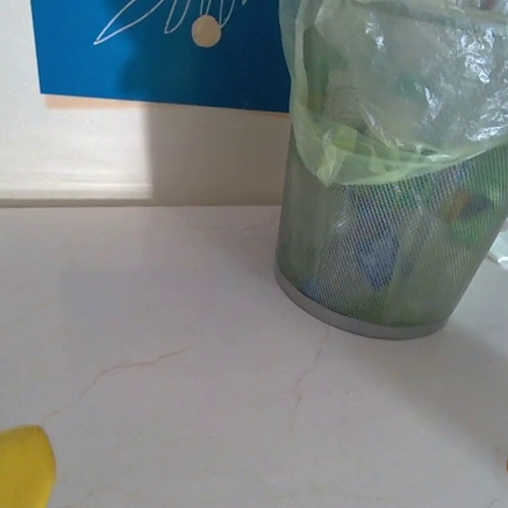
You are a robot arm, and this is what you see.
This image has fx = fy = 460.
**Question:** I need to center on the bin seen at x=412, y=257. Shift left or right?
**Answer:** Right

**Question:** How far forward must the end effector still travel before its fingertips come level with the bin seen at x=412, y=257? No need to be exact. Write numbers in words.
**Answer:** Thirty centimetres

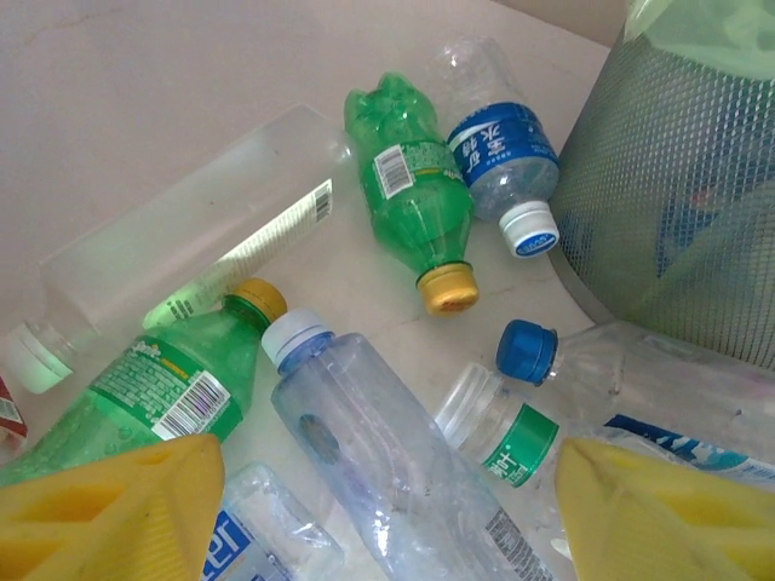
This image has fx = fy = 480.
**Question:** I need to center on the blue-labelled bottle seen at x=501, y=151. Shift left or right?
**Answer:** Right

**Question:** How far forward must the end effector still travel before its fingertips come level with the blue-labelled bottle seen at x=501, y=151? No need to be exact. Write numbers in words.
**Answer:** Twenty-one centimetres

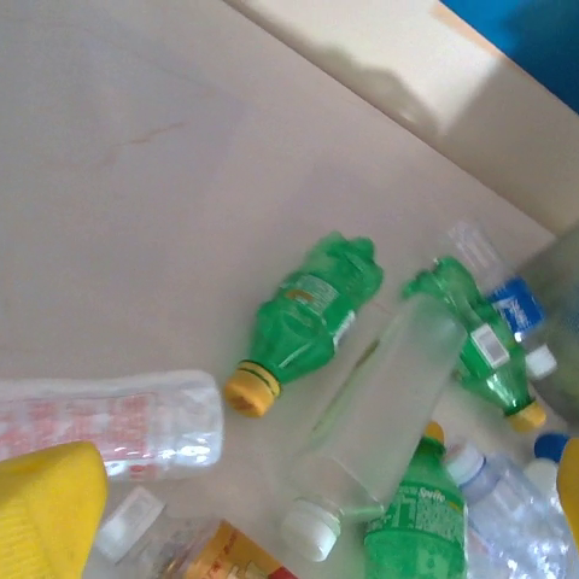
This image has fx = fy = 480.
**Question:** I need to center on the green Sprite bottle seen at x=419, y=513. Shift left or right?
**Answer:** Right

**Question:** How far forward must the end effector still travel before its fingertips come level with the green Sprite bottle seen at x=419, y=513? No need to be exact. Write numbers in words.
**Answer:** Twelve centimetres

